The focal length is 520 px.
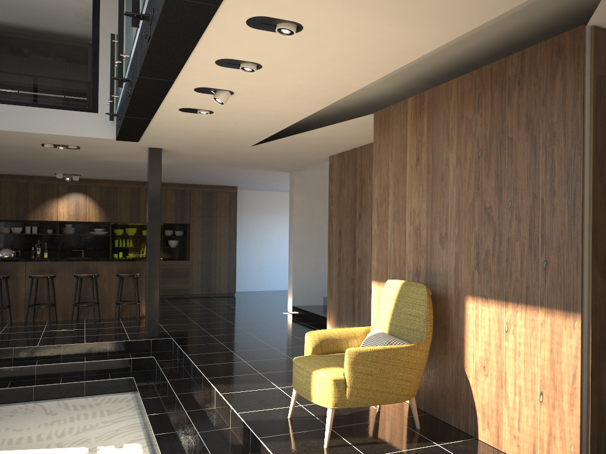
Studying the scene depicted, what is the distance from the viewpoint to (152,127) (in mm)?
6059

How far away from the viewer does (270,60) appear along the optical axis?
371 cm

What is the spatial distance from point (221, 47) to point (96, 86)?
4039 millimetres

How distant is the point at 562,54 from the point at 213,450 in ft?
11.9

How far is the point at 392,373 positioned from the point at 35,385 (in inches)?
182

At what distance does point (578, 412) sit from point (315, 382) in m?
1.65

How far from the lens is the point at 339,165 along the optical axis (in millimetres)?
7686

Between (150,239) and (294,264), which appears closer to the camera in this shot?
(150,239)

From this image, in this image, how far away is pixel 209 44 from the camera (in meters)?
3.42

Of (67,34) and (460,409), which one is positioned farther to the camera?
(67,34)

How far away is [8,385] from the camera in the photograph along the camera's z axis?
6.24 metres

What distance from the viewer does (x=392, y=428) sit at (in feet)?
13.1

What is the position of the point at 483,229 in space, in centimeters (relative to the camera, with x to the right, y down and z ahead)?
(129, -3, 376)

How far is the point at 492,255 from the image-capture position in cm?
367

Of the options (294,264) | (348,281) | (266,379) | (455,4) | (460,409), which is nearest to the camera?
(455,4)

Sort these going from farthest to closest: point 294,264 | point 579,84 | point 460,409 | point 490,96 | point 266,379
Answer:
point 294,264, point 266,379, point 460,409, point 490,96, point 579,84

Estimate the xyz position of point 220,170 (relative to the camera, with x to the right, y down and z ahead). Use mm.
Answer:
(-1560, -1204, 9915)

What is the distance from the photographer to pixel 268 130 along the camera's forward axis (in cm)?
618

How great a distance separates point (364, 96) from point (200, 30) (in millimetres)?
2964

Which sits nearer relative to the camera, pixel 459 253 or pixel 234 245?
pixel 459 253

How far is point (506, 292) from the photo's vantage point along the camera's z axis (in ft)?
11.6

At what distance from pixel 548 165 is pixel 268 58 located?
1.98m

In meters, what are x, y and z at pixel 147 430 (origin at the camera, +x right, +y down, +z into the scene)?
(-1.56, 1.96, 5.23)
